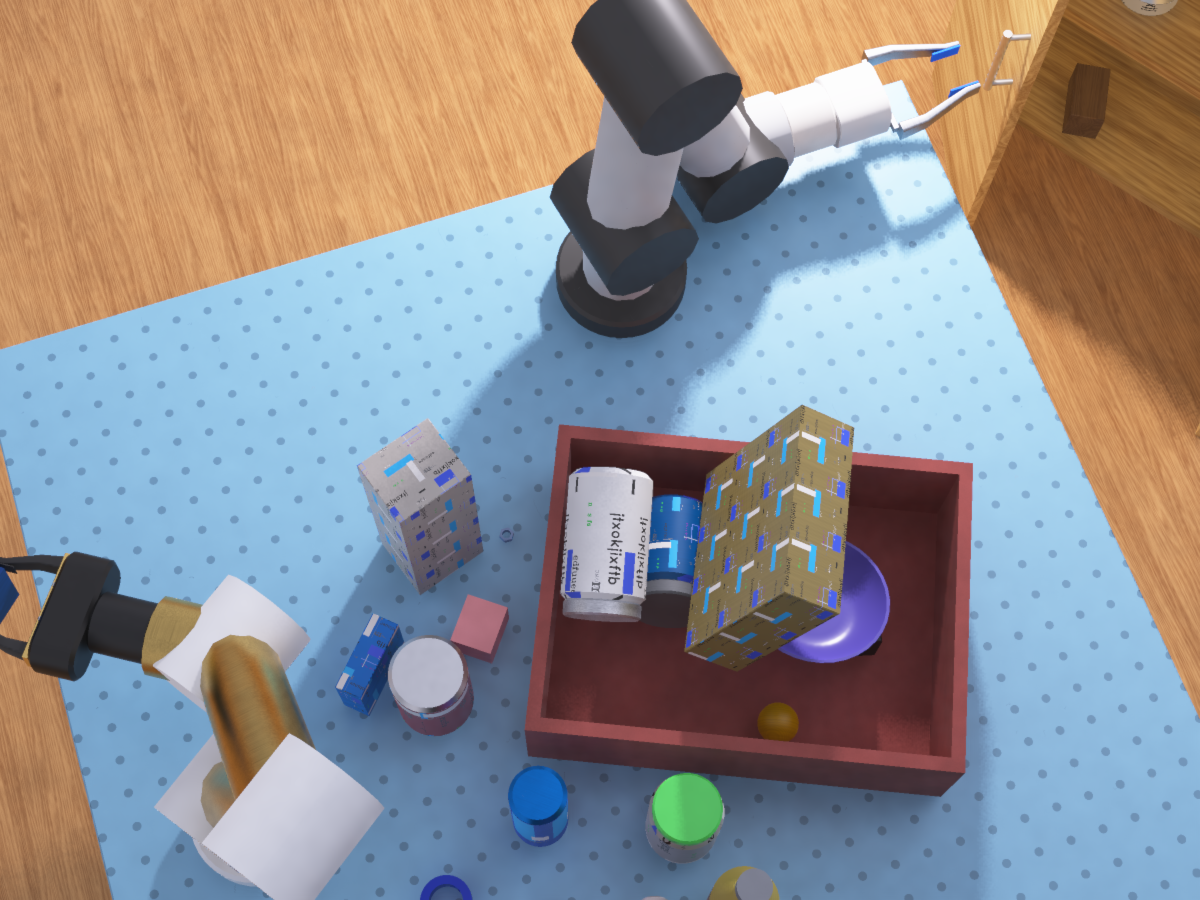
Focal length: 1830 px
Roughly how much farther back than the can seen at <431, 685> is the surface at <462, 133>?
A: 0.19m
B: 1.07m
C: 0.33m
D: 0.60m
B
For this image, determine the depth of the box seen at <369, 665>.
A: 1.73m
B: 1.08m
A
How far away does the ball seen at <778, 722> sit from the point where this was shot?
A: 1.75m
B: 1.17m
A
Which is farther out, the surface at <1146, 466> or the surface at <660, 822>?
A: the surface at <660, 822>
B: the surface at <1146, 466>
B
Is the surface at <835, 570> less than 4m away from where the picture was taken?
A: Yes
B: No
A
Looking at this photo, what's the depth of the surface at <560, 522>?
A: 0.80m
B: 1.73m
B
